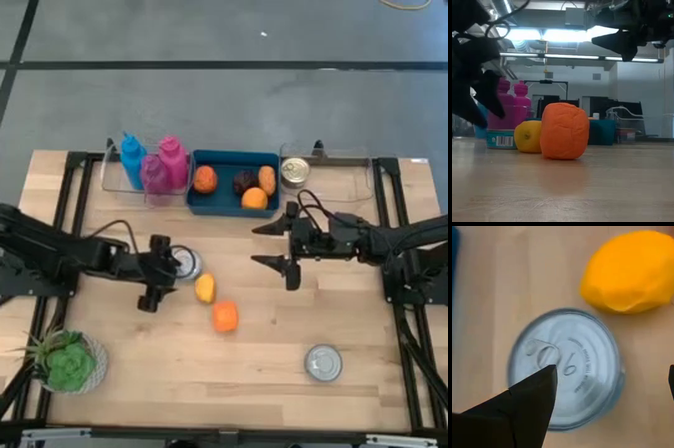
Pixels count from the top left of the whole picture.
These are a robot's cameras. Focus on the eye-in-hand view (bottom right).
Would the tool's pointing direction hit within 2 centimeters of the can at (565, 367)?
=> No.
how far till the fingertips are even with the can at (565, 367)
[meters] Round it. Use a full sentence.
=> In the pointing direction, the distance still to close between the jaws and the can at (565, 367) is 0.03 meters.
